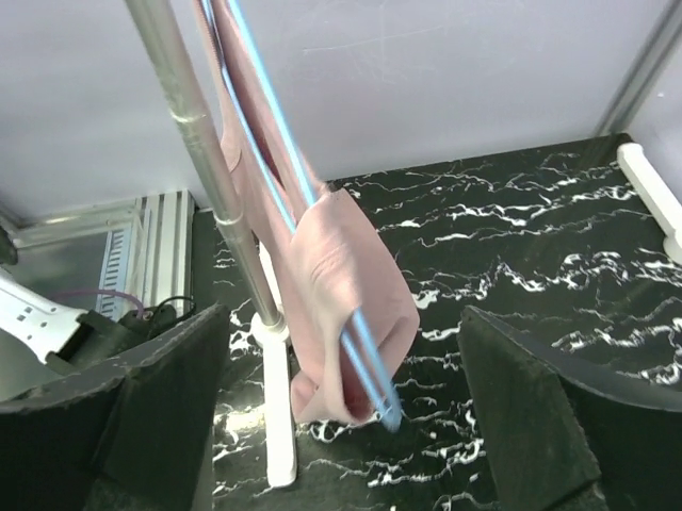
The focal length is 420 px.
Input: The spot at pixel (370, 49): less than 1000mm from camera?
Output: yes
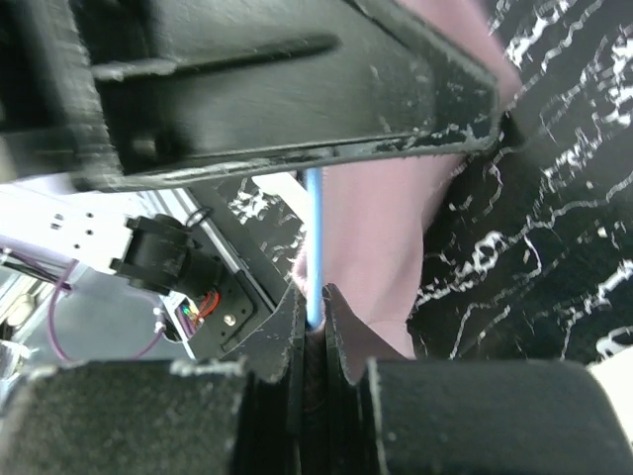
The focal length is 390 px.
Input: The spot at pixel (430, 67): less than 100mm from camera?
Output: yes
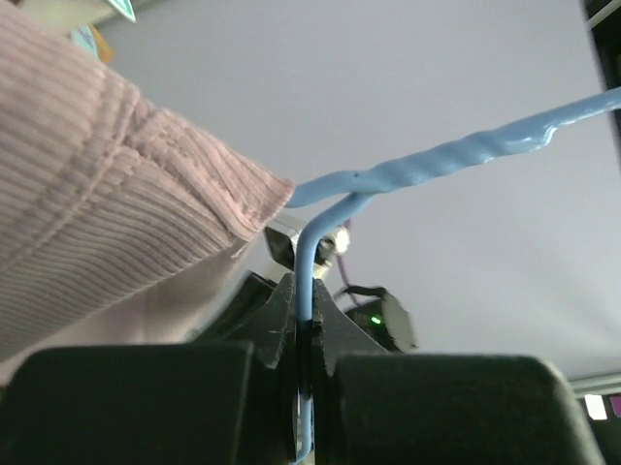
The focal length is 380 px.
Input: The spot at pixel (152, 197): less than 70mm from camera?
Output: no
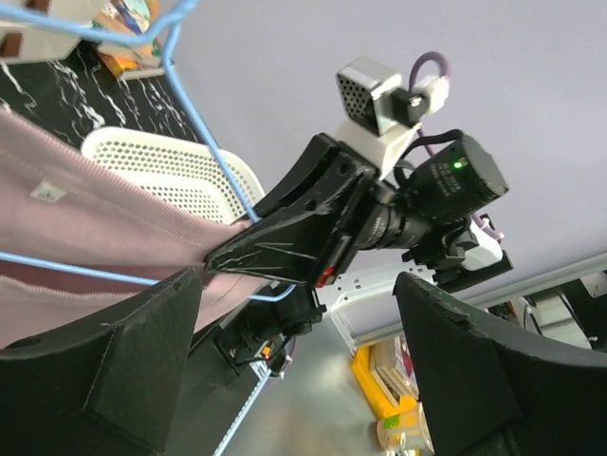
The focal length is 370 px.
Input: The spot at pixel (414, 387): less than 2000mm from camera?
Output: yes
